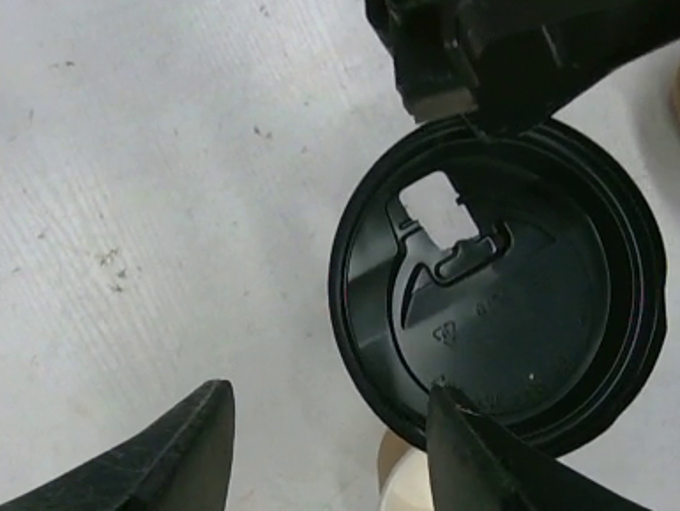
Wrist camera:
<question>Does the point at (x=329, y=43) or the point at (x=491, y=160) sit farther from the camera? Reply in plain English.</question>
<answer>The point at (x=329, y=43), by depth.</answer>
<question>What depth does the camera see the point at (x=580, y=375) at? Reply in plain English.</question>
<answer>Depth: 0.190 metres.</answer>
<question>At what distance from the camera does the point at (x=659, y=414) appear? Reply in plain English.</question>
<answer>The point at (x=659, y=414) sits about 0.387 metres away.</answer>
